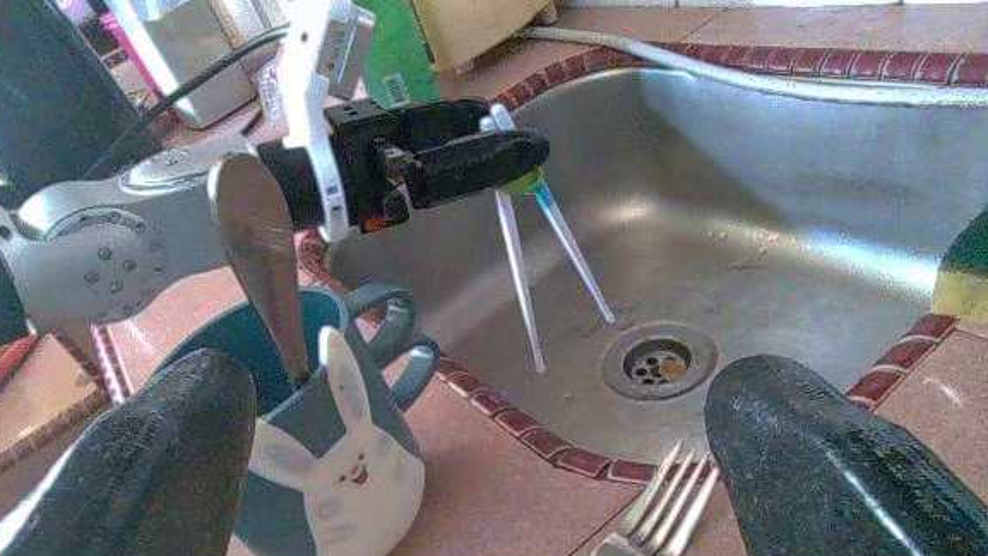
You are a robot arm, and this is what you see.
Which side border of the image, left or right, has less space between it and the drain? -> right
Suppose two copies of the drain slid sideways at the same speed in opposite directions. Which way, left or right, is the one that exits the photo first going? -> right
